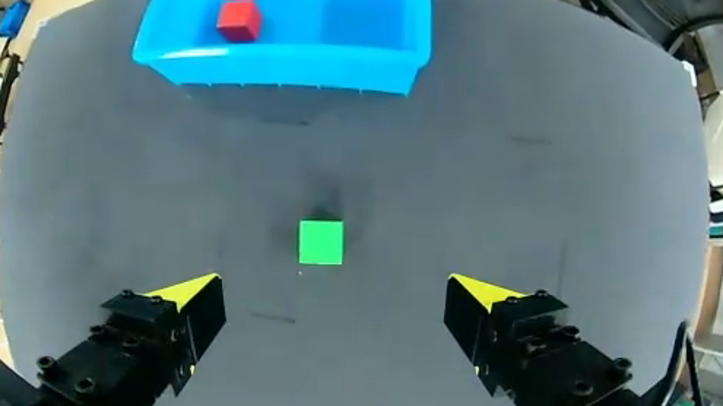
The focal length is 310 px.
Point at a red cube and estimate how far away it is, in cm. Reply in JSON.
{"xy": [237, 19], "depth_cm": 22.9}
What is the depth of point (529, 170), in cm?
23.0
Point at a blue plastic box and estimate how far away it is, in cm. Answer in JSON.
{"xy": [285, 69], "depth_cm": 21.5}
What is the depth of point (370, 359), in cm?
21.4
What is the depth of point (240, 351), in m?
0.219
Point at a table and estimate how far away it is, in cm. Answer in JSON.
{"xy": [555, 197], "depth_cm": 22.5}
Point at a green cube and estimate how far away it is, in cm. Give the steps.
Location: (323, 241)
Opposite edges: (321, 219), (321, 265)
Apparent size = 265 - 219 = 46 px
Physical size ≈ 3.1 cm
Depth = focal length · physical size / apparent size = 310 · 3.1 / 46 = 20.9 cm
